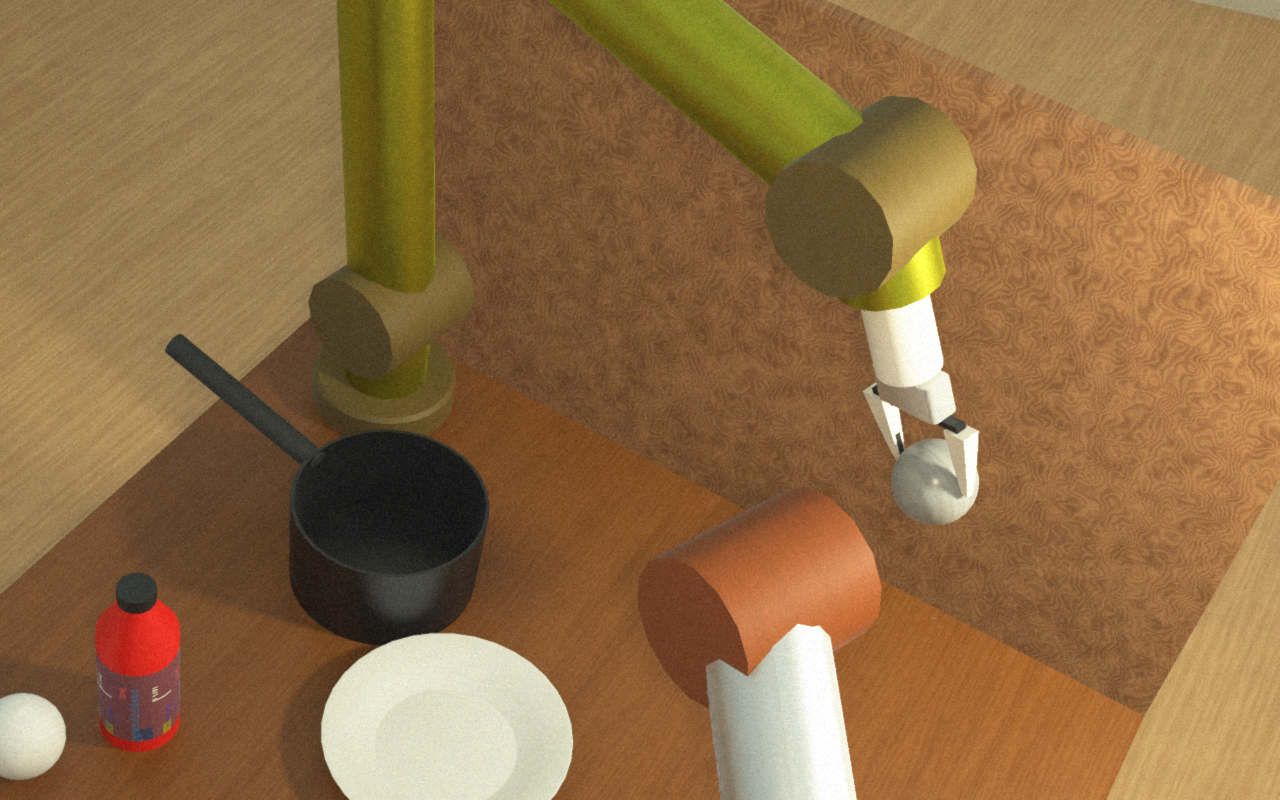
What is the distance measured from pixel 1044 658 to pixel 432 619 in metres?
0.68

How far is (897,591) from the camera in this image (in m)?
1.84

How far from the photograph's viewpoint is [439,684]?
167.0 centimetres

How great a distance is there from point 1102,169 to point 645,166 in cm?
45.7

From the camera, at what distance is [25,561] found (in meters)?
2.51

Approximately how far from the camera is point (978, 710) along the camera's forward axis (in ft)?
5.75

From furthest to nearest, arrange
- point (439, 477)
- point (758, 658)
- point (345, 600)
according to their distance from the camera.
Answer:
point (439, 477) > point (345, 600) > point (758, 658)

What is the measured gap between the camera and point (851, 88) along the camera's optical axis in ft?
5.70

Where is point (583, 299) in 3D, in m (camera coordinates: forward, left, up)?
(2.051, 0.059, 0.105)

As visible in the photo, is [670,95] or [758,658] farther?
[670,95]

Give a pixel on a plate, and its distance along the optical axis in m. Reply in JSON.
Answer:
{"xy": [446, 724], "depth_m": 1.644}

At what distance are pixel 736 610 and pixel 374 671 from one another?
55.0cm

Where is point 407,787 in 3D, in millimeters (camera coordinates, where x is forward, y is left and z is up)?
(1594, 188, -314)

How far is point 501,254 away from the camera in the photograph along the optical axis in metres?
2.07

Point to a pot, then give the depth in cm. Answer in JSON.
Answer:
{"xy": [369, 520], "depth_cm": 178.8}

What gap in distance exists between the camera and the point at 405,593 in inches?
64.88

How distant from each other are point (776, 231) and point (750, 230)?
0.52 metres

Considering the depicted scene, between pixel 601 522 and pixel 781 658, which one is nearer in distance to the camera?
pixel 781 658

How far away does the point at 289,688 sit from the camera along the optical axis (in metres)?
1.65
